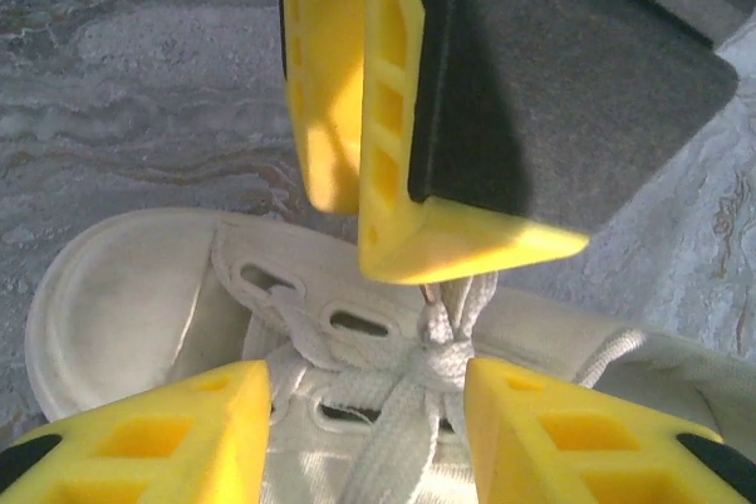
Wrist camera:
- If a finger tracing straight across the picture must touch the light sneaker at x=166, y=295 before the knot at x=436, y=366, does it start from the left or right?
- Left
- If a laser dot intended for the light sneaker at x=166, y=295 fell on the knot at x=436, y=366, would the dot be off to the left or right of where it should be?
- Right
